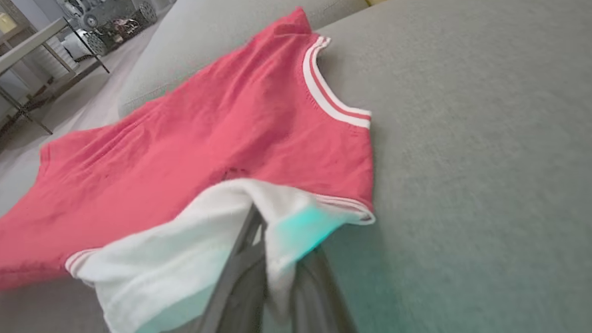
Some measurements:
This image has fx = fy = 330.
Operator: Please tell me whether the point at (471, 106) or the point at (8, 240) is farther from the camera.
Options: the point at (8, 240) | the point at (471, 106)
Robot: the point at (8, 240)
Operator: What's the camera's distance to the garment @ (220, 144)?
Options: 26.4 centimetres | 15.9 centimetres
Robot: 26.4 centimetres
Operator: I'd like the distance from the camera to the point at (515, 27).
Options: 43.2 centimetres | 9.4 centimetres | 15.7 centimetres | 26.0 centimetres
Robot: 26.0 centimetres
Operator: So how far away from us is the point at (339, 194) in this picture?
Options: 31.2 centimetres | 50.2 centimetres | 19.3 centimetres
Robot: 19.3 centimetres
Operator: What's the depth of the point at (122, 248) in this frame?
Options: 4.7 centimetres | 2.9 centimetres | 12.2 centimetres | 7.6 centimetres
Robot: 12.2 centimetres
